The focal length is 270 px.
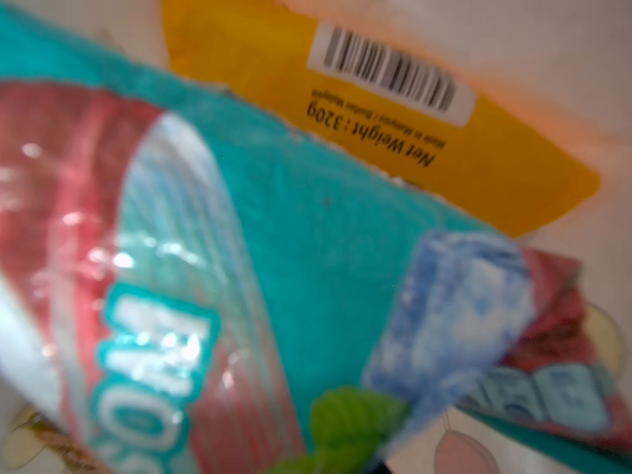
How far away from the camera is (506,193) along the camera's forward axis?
0.087 metres

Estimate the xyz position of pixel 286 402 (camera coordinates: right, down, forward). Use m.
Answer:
(-0.006, 0.028, 0.049)

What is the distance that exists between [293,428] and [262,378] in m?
0.011

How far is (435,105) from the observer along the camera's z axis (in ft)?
0.244

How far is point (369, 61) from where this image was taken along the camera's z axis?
7.0 centimetres

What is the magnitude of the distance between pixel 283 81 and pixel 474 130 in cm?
5.4

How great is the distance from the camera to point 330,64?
0.069m

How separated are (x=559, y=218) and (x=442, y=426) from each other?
3.56 inches

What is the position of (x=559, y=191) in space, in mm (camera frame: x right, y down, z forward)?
(67, -12, 84)

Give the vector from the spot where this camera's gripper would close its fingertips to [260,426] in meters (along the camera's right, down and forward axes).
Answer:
(0.003, -0.014, -0.047)

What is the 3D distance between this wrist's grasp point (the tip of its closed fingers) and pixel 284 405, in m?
0.050

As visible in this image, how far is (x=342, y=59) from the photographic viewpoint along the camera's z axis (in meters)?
0.069

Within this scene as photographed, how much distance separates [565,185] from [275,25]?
0.089 m

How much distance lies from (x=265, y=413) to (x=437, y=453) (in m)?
0.110

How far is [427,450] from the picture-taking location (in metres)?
0.127

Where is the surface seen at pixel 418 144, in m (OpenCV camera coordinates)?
(0.029, -0.026, 0.081)

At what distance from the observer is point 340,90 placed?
73 millimetres

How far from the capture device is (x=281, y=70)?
0.233ft

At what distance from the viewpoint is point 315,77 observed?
0.234ft
